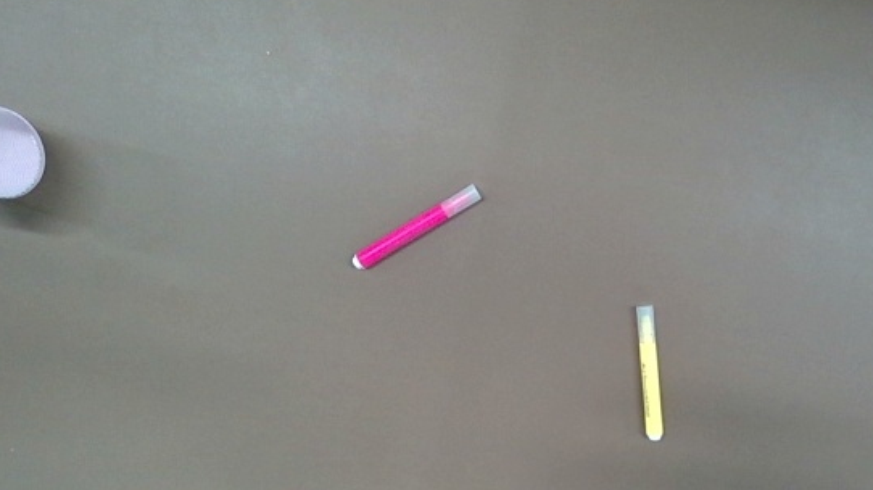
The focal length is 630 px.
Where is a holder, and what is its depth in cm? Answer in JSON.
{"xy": [15, 155], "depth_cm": 55.0}
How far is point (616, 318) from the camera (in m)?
0.597
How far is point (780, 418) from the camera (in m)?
0.613
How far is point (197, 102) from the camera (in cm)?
56.4
